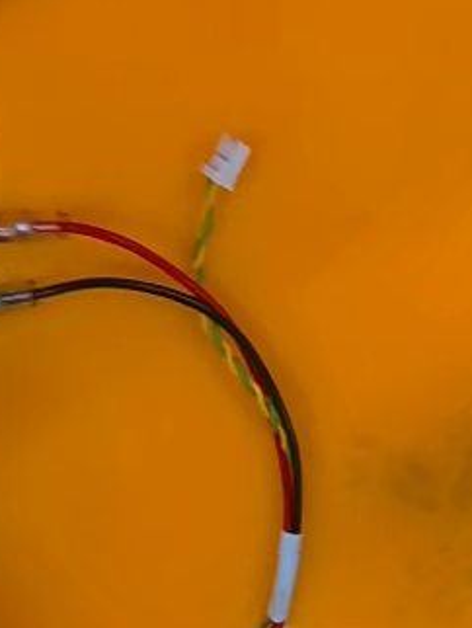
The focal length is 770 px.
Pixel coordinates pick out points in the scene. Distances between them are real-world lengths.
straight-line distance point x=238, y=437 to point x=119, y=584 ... 46 mm
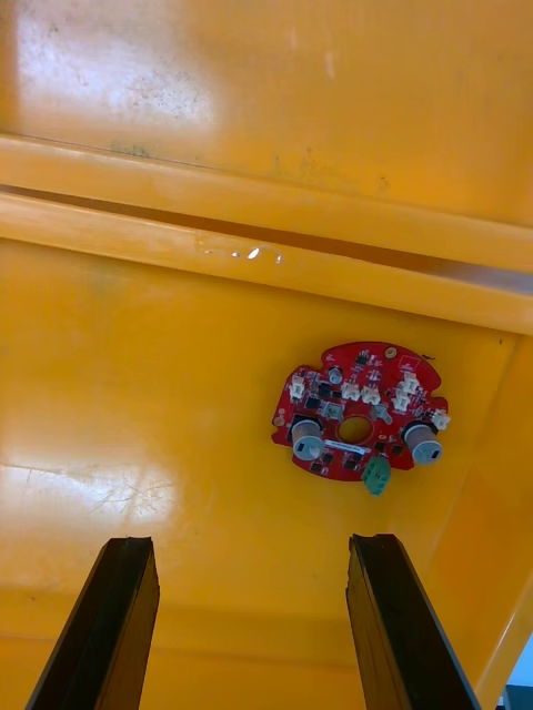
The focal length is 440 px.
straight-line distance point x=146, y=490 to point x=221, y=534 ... 55 mm
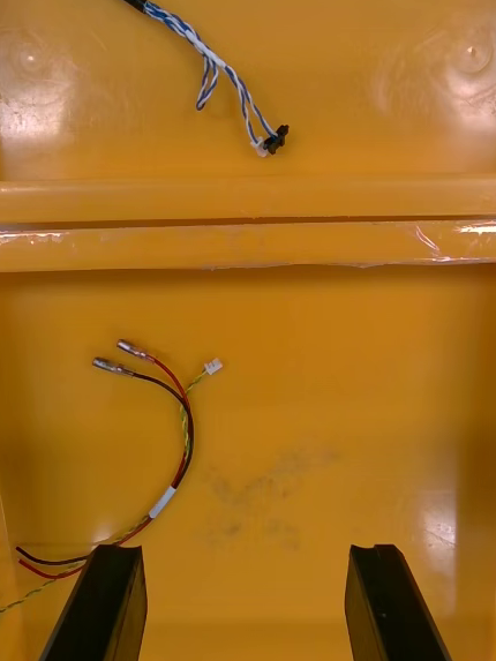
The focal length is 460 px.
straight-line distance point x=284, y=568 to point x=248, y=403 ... 110 mm
